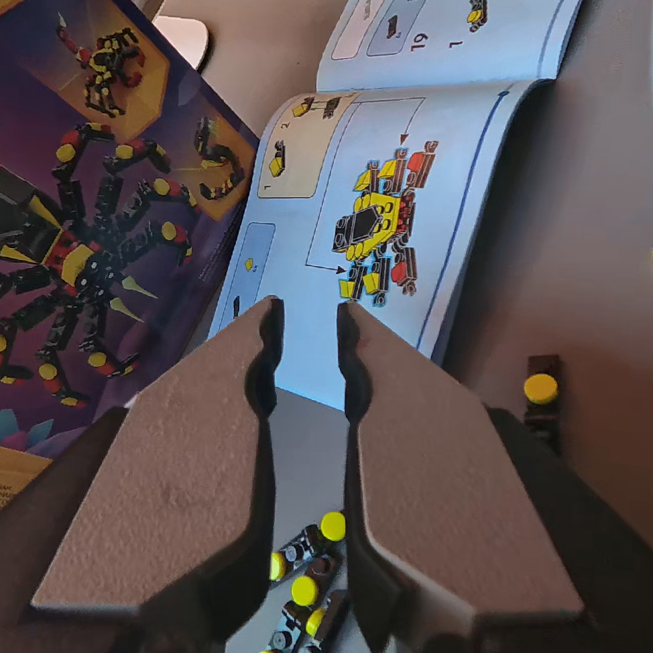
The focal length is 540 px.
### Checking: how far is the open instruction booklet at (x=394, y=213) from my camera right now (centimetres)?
17.9 cm

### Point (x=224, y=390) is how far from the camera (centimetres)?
9.7 cm

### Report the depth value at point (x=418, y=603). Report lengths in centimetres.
6.6 cm

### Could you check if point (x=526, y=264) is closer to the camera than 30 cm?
Yes

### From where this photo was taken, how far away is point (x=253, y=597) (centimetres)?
7.4 cm

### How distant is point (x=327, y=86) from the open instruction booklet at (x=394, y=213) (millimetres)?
94 mm

